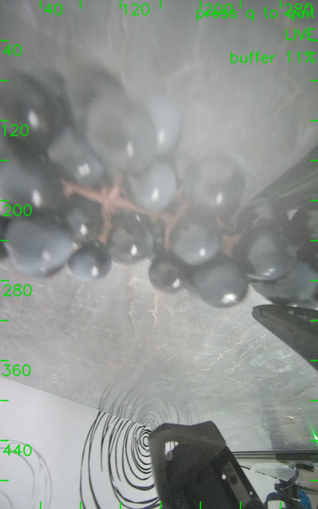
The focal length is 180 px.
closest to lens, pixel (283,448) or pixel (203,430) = pixel (203,430)
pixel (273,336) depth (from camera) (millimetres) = 162
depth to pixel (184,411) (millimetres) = 331
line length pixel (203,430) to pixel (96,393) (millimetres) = 270
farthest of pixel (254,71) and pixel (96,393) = pixel (96,393)
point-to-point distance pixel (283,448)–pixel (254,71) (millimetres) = 605
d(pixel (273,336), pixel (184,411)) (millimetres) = 277
